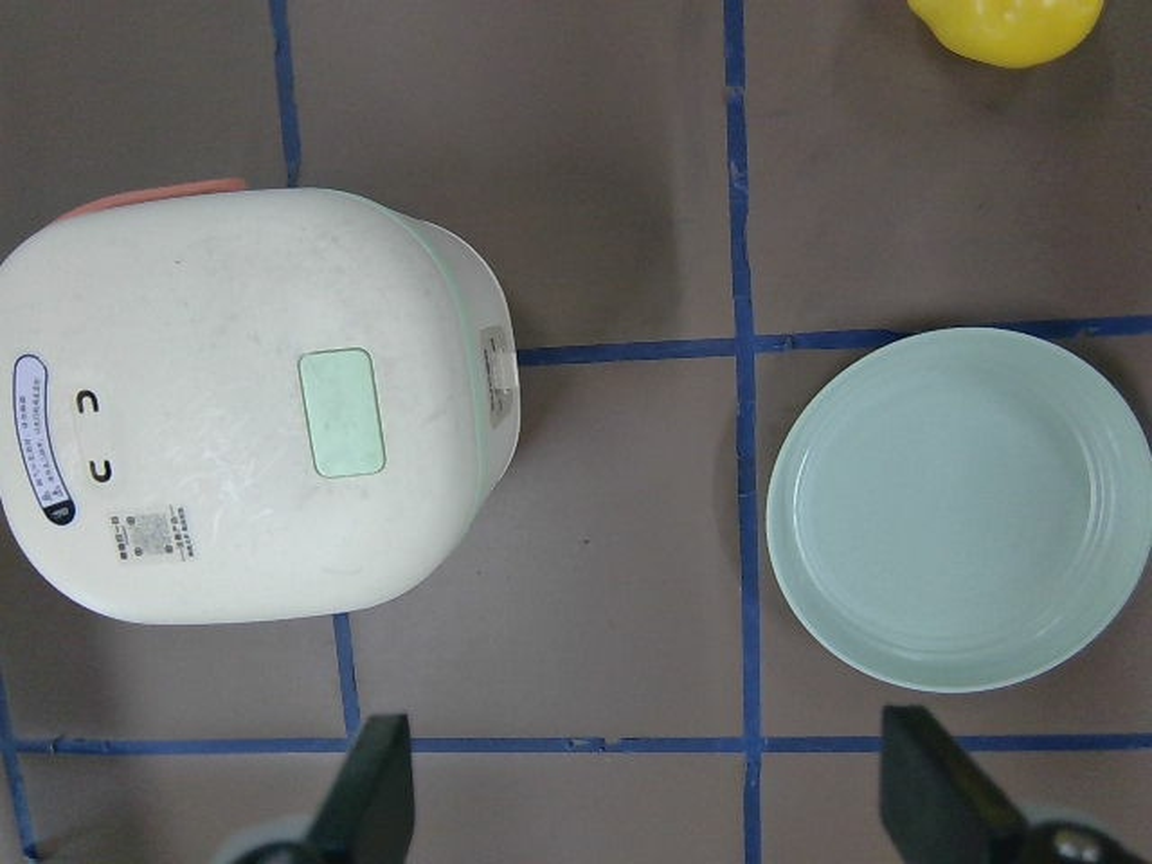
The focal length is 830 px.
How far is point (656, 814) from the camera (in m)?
0.52
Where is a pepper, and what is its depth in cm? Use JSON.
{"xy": [1014, 35], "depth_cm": 38.6}
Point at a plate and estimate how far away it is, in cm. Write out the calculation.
Location: (962, 485)
Endpoints: (959, 330), (959, 690)
Apparent size = 690 - 330 = 360 px
Physical size ~ 20.2 cm
Depth = focal length * physical size / apparent size = 830 * 20.2 / 360 = 46.6 cm
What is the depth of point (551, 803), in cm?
52.2
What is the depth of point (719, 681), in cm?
49.8
